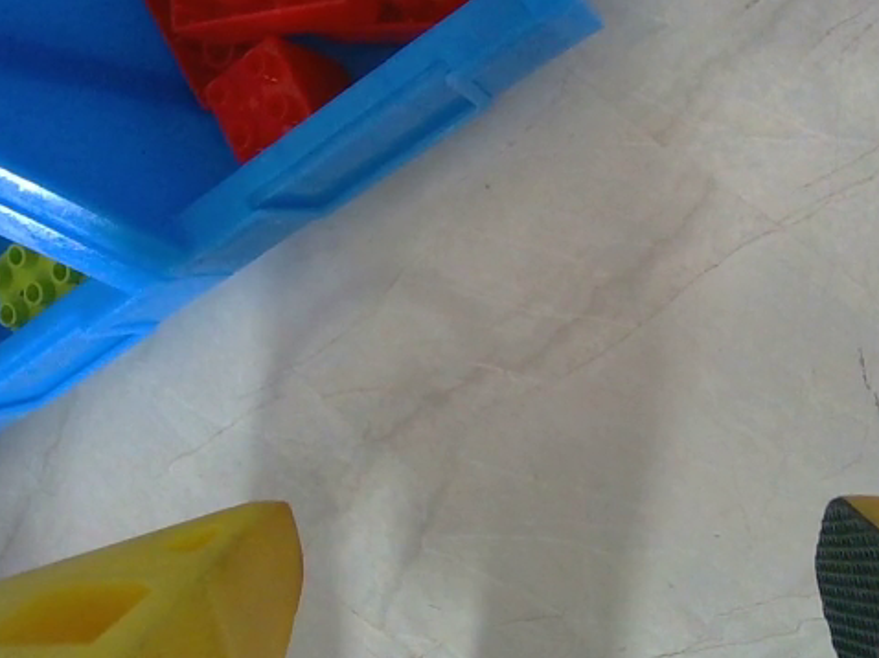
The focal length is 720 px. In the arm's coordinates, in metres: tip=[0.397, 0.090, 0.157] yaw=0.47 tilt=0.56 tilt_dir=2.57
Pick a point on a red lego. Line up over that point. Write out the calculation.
Red lego: at (282, 81)
Going straight down, the gripper lands at: (693, 386)
Gap right in the image ≈ -0.121 m
Gap up in the image ≈ 0.096 m
Image right, in the arm's axes = (cos(yaw), sin(yaw)) = (cos(0.47), sin(0.47)) = (0.892, 0.453)
Image up, in the arm's axes = (-sin(yaw), cos(yaw)) = (-0.453, 0.892)
Move = gap right × image right + gap up × image up = -0.121 × (0.892, 0.453) + 0.096 × (-0.453, 0.892) = (-0.151, 0.031) m
New position = tip + move = (0.397, 0.090) + (-0.151, 0.031) = (0.246, 0.121) m
Distance to move = √((-0.151)² + 0.031²) = 0.154 m
Lined up to begin with (within 0.02 m)? 0.154 ≥ 0.02, so no
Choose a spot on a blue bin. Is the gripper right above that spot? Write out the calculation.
Blue bin: at (102, 168)
Going straight down, the gripper lands at: (693, 386)
Gap right in the image ≈ -0.158 m
Gap up in the image ≈ 0.067 m
Image right, in the arm's axes = (cos(yaw), sin(yaw)) = (cos(0.47), sin(0.47)) = (0.892, 0.453)
Image up, in the arm's axes = (-sin(yaw), cos(yaw)) = (-0.453, 0.892)
Move = gap right × image right + gap up × image up = -0.158 × (0.892, 0.453) + 0.067 × (-0.453, 0.892) = (-0.171, -0.012) m
New position = tip + move = (0.397, 0.090) + (-0.171, -0.012) = (0.226, 0.078) m
Distance to move = √((-0.171)² + (-0.012)²) = 0.171 m
Lined up (within 0.02 m)? 0.171 ≥ 0.02, so no
